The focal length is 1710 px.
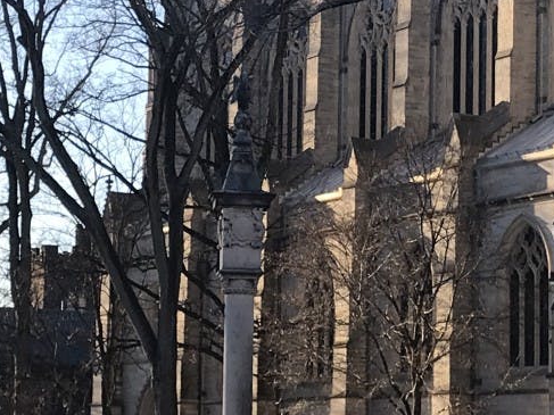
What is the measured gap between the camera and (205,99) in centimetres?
3399

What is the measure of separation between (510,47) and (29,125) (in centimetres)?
1238

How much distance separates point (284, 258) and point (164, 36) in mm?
9709

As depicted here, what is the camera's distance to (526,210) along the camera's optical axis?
39094mm

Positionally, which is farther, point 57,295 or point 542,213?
point 57,295

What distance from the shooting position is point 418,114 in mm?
46856

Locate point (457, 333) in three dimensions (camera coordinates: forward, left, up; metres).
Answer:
(37.53, -3.97, -2.77)

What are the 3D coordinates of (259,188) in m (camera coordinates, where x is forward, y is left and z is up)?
(23.38, 0.23, 0.26)

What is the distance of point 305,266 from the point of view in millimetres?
39471

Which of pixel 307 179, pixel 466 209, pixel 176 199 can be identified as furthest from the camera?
pixel 307 179

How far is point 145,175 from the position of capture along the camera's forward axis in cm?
3467

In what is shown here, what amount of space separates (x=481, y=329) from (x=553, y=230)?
2793 millimetres

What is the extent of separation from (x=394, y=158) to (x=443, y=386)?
23.7 ft

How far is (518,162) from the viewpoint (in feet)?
129

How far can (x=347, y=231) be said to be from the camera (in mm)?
38266

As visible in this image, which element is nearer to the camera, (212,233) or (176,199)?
(176,199)

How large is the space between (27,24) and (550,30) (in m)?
15.3

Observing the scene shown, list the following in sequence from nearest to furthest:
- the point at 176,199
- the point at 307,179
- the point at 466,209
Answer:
1. the point at 176,199
2. the point at 466,209
3. the point at 307,179

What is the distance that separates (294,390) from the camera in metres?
47.5

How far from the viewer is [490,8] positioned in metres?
45.6

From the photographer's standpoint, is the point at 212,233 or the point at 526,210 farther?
the point at 212,233

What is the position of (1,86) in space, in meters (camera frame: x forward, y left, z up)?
(35.60, 5.74, 2.52)

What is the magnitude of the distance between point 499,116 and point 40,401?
14.6m
